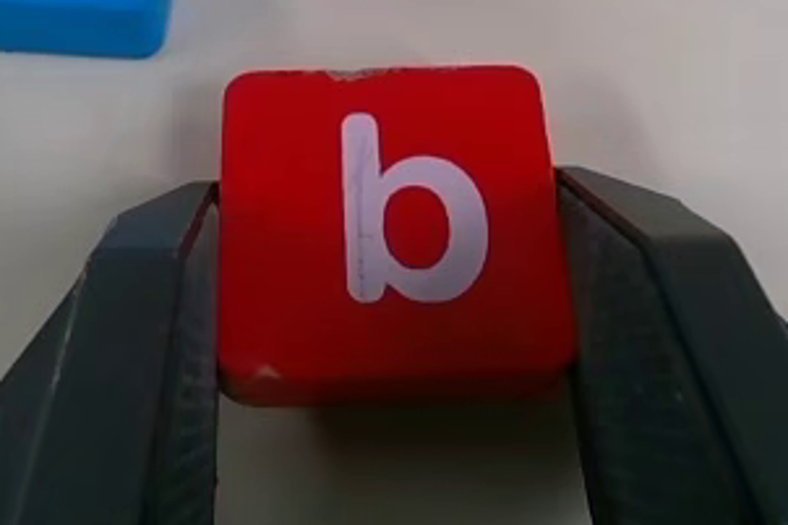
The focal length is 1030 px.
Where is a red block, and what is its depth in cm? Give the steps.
Pixel: (390, 225)
Opposite edges: (390, 73), (399, 399)
Size in pixels = sqrt((399 - 390)^2 + (399 - 73)^2) = 326 px
Actual size: about 3.1 cm
Depth = focal length * actual size / size in pixels = 1030 * 3.1 / 326 = 9.8 cm
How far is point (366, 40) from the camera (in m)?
0.115
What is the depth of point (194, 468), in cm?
7.5
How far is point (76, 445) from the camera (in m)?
0.061
